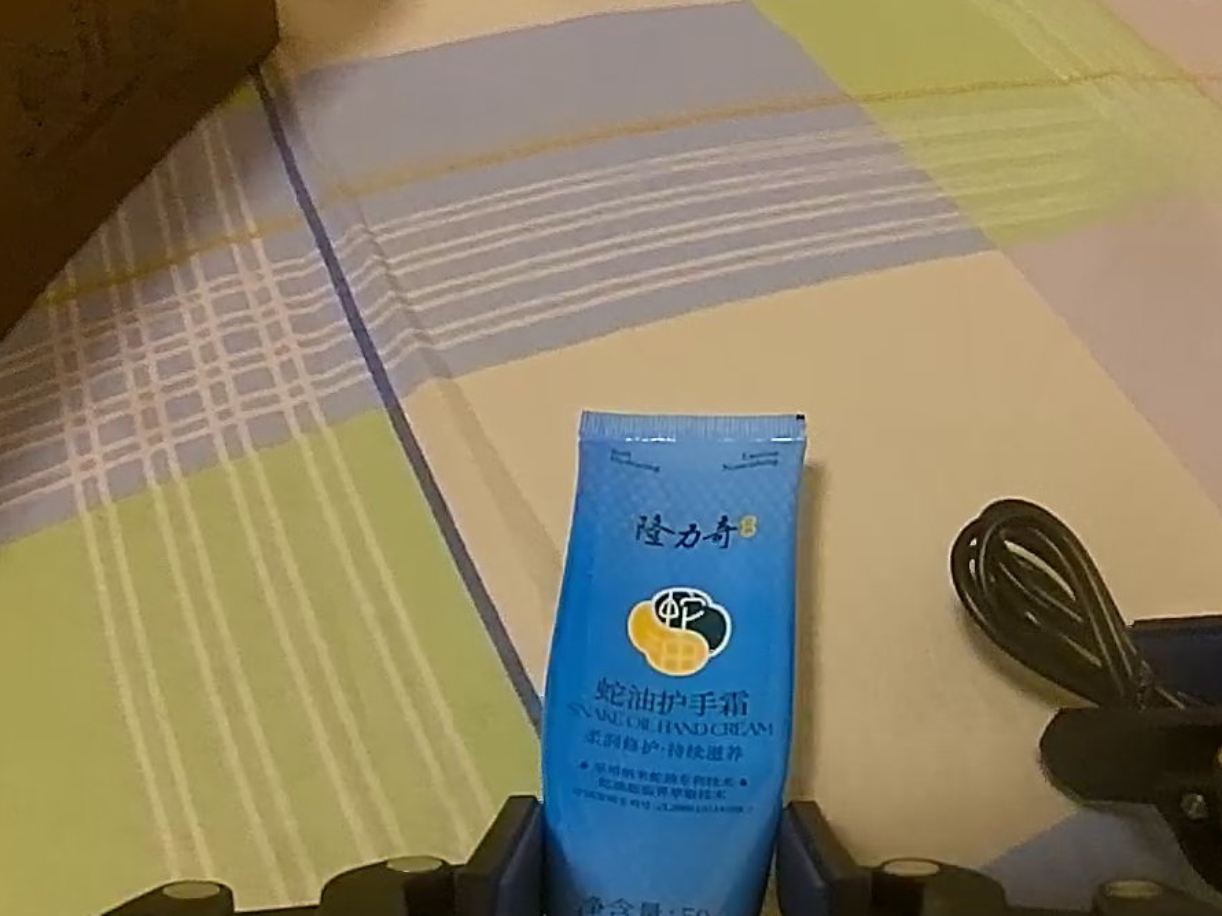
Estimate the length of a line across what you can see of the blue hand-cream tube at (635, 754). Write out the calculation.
True size ~ 3.9 cm
Edge pixels: (541, 750), (789, 762)
Size in the image = sqrt((789 - 541)**2 + (762 - 750)**2) = 248 px
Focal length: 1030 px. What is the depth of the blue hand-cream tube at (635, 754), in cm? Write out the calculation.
Distance = focal length * true size / size in the image = 1030 * 3.9 / 248 = 16.2 cm
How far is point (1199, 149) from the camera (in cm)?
32.2
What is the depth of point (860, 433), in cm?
23.2
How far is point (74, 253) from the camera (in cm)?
24.0
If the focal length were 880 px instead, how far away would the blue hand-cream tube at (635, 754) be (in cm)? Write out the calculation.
Distance = focal length * true size / size in the image = 880 * 3.9 / 248 = 13.8 cm
